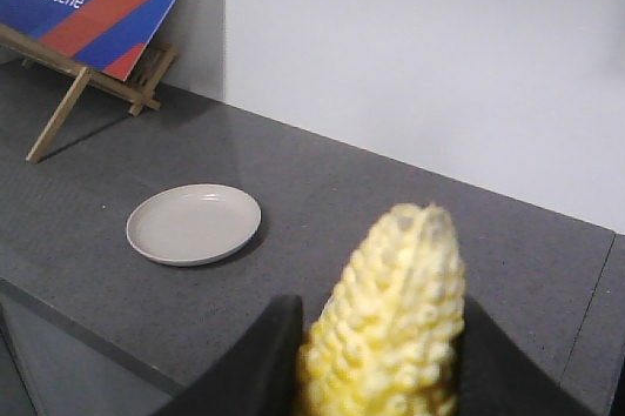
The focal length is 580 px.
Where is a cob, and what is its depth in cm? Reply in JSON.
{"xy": [374, 408], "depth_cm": 8.3}
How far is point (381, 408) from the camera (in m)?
0.08
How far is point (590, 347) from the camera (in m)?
0.76
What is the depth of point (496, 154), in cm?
102.6
